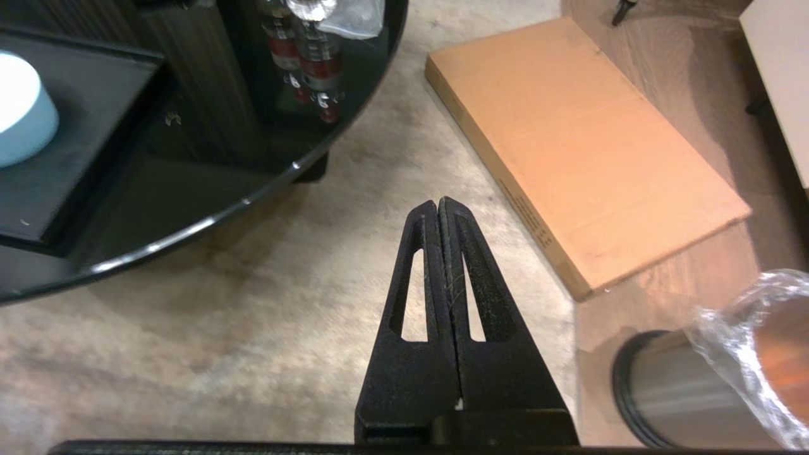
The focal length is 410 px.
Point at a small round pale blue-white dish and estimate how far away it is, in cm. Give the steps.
Location: (29, 115)
Edges: (29, 64), (29, 157)
Span in the image = 157 − 64 = 93 px
Physical span ≈ 9.1 cm
Depth = focal length × physical span / span in the image = 410 × 9.1 / 93 = 40.1 cm
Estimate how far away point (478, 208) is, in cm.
90.3
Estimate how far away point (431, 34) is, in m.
1.202
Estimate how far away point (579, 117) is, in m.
0.961
